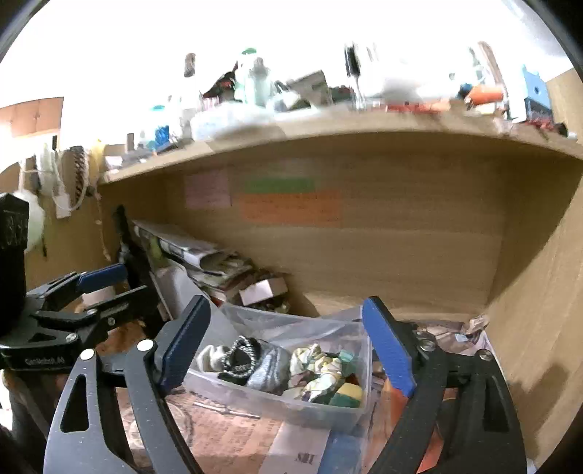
**Who's closer to the camera, the spot at (x=415, y=131) or the spot at (x=231, y=114)?**
the spot at (x=415, y=131)

**By what amount is the spot at (x=269, y=118) deeper than the spot at (x=413, y=130)?**
4.4 centimeters

**Along the viewing direction, how far away is the spot at (x=303, y=295)?**
46.9 centimeters

**How far off is the spot at (x=347, y=100) from whoever took this picture?**
15.0 centimeters

**How far back from the lens is the spot at (x=407, y=208)?**
33.3 centimeters

